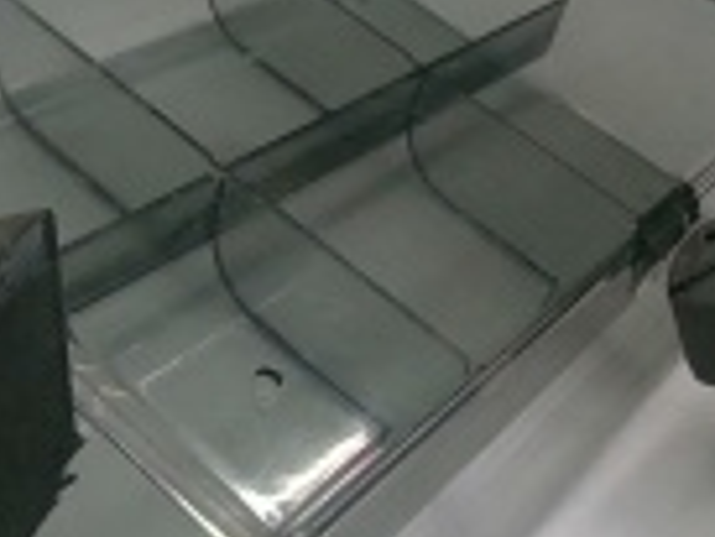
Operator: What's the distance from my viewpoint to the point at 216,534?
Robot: 11.9cm.
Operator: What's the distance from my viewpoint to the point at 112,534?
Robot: 13.3cm.
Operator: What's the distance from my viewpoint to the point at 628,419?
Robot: 21.3cm.
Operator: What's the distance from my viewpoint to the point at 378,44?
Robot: 23.5cm.
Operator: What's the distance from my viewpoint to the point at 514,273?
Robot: 23.1cm.
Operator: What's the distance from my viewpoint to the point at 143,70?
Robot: 24.4cm.
